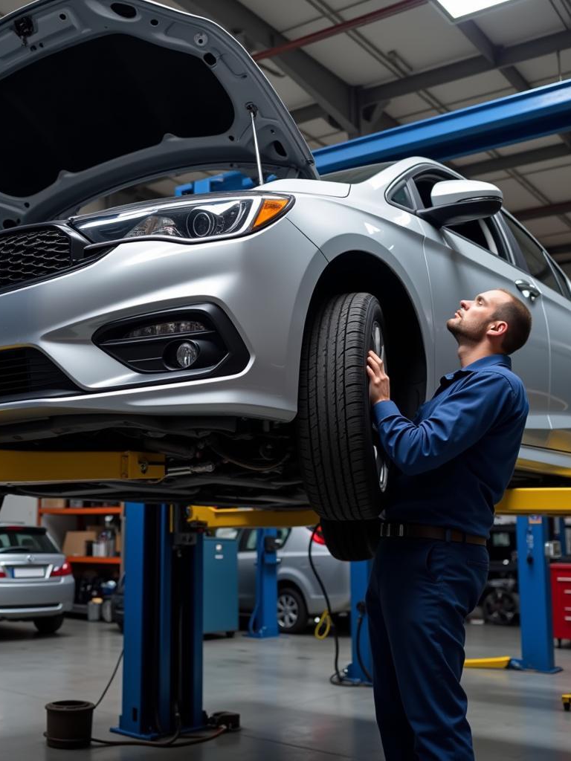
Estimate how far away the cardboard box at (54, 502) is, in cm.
1202.3
